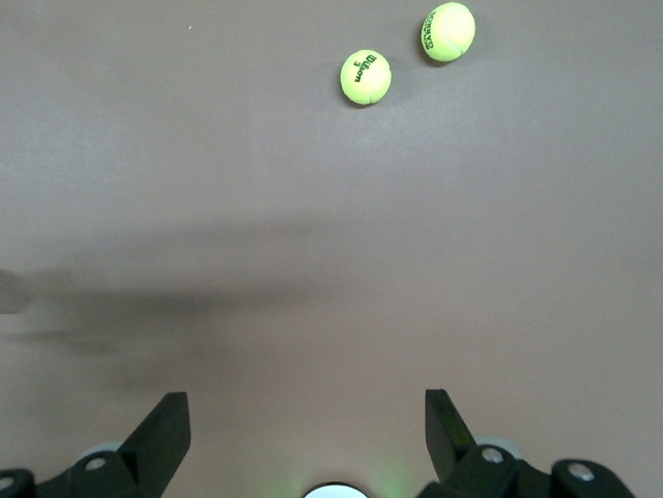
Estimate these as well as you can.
Operator: How far does the surface at column 423, row 427 sit from the surface at column 349, row 264?
Robot: The 3D distance between the surface at column 349, row 264 and the surface at column 423, row 427 comes to 32.1 centimetres.
Operator: Measure the straight-line distance from the surface at column 277, row 49 to the surface at column 473, row 184.
Robot: The real-world distance between the surface at column 277, row 49 and the surface at column 473, row 184 is approximately 34.7 centimetres.
Operator: I wonder if the surface at column 521, row 461 is further away from the camera than the surface at column 423, row 427.
Robot: no
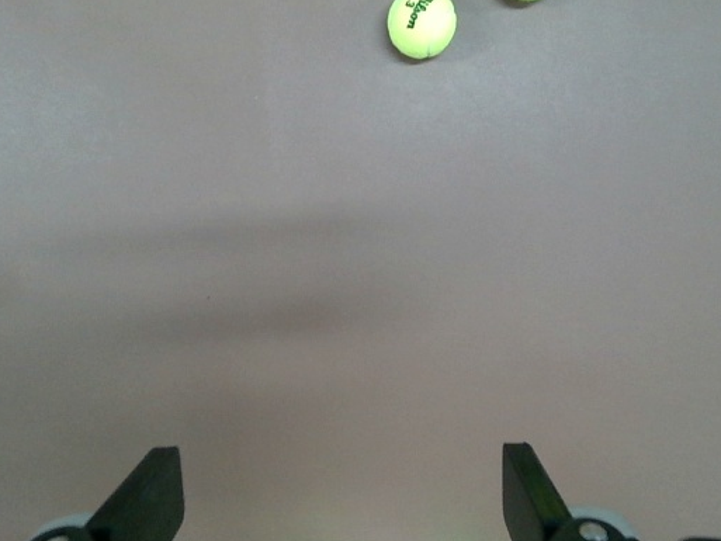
Operator: How far does the surface at column 241, row 93 sit from the surface at column 256, row 61?
Robot: The 3D distance between the surface at column 256, row 61 and the surface at column 241, row 93 comes to 3.8 centimetres.
Operator: Measure the straight-line distance from the surface at column 184, row 419 to the surface at column 270, row 357.
Robot: The real-world distance between the surface at column 184, row 419 and the surface at column 270, row 357 is approximately 14.1 centimetres.
Operator: I wonder if the surface at column 89, row 347 is further away from the camera than the surface at column 256, row 61.
Robot: yes
